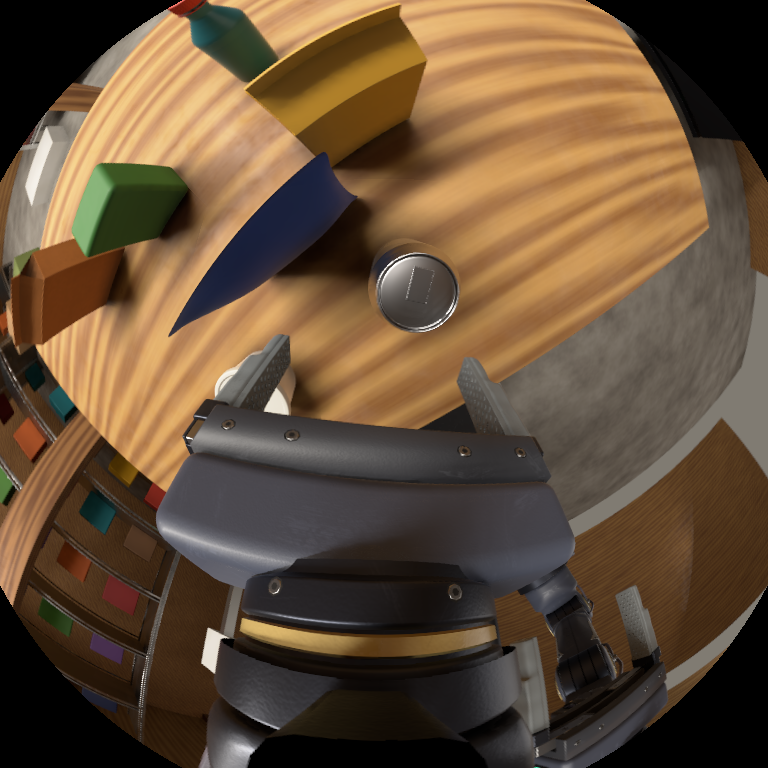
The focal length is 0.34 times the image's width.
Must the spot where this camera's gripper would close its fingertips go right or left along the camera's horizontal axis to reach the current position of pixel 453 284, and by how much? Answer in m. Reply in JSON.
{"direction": "right", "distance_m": 0.052}

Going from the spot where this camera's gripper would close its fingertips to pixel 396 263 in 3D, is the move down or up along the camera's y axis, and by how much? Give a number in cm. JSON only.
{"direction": "up", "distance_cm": 6.2}

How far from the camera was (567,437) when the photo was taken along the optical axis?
63.27 inches

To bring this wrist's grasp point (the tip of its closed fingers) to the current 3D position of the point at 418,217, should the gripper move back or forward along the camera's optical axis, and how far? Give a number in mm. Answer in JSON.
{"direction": "forward", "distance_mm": 78}

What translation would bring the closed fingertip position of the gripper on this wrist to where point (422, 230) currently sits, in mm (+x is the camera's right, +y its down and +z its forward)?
(47, -151, 86)

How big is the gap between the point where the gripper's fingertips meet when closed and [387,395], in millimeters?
211

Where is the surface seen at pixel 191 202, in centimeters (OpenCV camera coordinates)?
(-24.0, -22.7, 20.6)

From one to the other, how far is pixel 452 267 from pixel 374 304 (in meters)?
0.061

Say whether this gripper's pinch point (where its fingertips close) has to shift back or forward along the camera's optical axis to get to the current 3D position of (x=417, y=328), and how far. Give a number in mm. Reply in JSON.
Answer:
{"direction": "forward", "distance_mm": 19}

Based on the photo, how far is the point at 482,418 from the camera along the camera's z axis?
0.127 meters

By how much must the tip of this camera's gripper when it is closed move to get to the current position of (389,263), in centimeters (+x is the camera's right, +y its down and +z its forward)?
(0.8, -6.1, -0.9)

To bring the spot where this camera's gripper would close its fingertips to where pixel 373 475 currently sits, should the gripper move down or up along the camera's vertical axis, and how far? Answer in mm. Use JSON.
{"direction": "down", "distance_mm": 39}

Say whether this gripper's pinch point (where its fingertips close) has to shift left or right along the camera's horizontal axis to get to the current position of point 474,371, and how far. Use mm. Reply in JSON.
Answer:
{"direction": "right", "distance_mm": 57}

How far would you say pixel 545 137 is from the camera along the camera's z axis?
0.167 m

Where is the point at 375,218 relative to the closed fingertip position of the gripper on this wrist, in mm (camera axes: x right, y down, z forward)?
(-4, -162, 79)

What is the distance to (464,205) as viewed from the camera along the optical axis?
0.758 ft

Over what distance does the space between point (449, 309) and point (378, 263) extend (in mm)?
59

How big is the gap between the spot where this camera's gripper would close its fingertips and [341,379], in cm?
20.0

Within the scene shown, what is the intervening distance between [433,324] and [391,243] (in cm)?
8.9

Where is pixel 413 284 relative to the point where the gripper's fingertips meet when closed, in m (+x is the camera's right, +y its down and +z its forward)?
(0.024, -0.050, 0.000)
